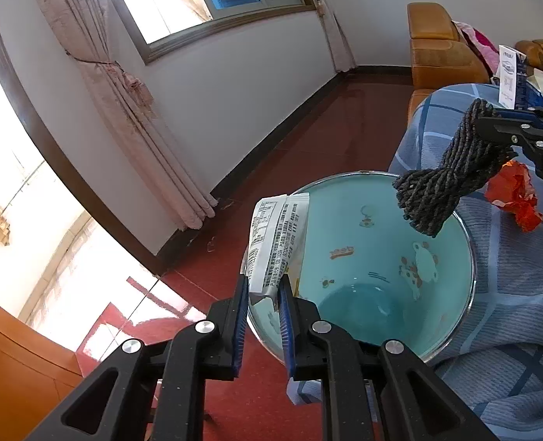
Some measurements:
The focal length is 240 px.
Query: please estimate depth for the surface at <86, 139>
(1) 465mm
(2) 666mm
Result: 2
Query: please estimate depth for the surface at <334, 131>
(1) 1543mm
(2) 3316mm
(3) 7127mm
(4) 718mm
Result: 1
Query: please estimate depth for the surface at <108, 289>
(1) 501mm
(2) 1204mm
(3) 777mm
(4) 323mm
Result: 2
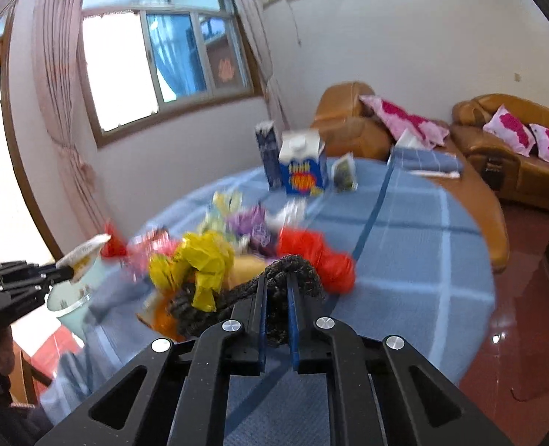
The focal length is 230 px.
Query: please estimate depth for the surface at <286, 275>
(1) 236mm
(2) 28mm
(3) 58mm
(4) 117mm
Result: 4
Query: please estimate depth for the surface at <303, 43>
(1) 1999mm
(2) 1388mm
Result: 1
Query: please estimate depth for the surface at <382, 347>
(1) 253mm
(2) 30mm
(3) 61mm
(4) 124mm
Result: 3
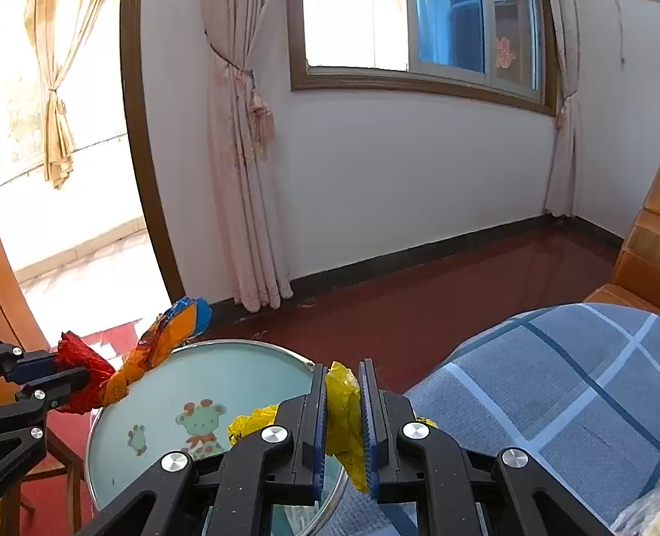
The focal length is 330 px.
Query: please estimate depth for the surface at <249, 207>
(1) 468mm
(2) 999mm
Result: 2
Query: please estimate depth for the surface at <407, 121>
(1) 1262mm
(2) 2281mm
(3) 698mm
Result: 1
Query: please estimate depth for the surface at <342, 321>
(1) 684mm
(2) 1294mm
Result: 2
